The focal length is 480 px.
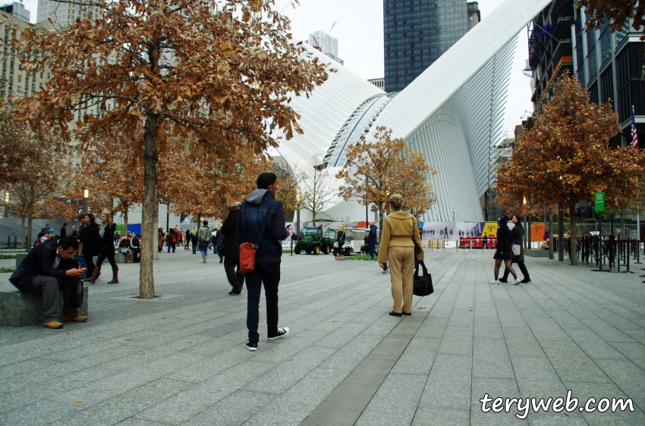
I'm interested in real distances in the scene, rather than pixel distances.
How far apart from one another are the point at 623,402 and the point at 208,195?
26.3 meters

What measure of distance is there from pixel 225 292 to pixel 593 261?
1763 centimetres

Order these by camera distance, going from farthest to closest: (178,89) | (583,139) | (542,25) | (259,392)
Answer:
(542,25) → (583,139) → (178,89) → (259,392)

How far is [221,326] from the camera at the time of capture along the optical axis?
6387 mm

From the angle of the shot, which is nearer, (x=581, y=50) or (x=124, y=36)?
(x=124, y=36)

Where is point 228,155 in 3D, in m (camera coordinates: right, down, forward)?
(-1.93, -1.20, 9.84)

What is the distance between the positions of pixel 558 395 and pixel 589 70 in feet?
173

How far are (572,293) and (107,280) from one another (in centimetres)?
1145

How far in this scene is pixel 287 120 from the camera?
8469 mm

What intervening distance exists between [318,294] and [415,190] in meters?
22.4

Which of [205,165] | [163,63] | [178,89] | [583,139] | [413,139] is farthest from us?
[413,139]

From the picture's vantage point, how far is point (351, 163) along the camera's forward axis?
29.3 m

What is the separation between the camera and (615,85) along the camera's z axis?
131 feet

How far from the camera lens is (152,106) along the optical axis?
754 centimetres

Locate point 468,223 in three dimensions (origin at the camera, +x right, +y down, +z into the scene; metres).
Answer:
(13.82, 0.97, 45.19)

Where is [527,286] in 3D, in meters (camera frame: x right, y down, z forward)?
(5.04, 1.80, 11.77)

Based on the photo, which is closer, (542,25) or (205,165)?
(205,165)

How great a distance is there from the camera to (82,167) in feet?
94.9

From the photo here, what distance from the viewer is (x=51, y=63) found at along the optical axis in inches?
315

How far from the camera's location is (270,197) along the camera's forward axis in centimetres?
535

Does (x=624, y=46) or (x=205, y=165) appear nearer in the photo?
(x=205, y=165)

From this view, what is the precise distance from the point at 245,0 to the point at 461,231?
1537 inches

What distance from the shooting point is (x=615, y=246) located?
18.4 metres
